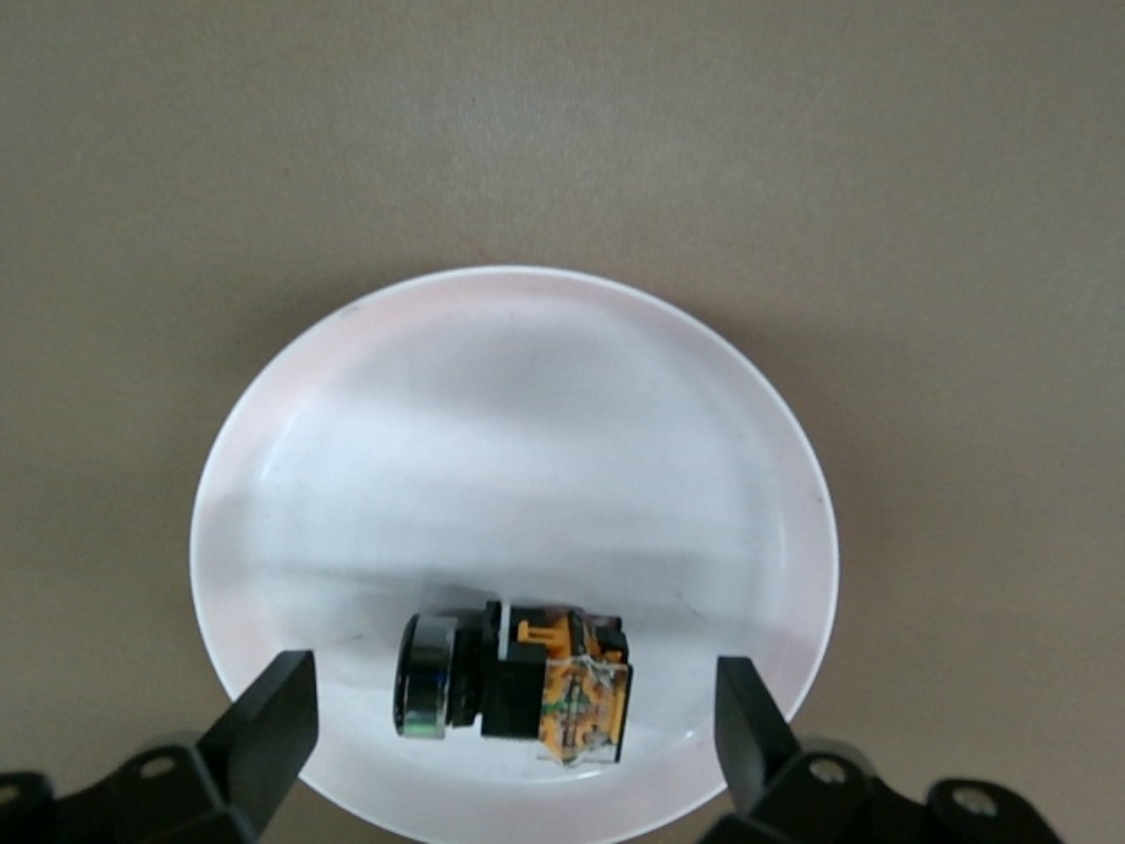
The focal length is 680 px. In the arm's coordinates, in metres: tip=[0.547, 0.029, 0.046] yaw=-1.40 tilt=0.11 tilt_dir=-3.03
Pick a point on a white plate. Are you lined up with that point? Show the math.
White plate: at (529, 435)
Where the gripper would land: (531, 580)
Gap right in the picture ≈ 0.001 m
Gap up in the picture ≈ 0.047 m
Picture right, in the arm's axes = (cos(yaw), sin(yaw)) = (cos(-1.40), sin(-1.40)) = (0.170, -0.985)
Picture up, in the arm's axes = (-sin(yaw), cos(yaw)) = (0.985, 0.170)
Move = gap right * picture right + gap up * picture up = 0.001 * (0.170, -0.985) + 0.047 * (0.985, 0.170) = (0.046, 0.007) m
Target = tip + move = (0.547, 0.029) + (0.046, 0.007) = (0.593, 0.036) m
Length of the move = sqrt(0.046^2 + 0.007^2) = 0.047 m
Lined up (within 0.02 m)? 0.047 >= 0.02, so no
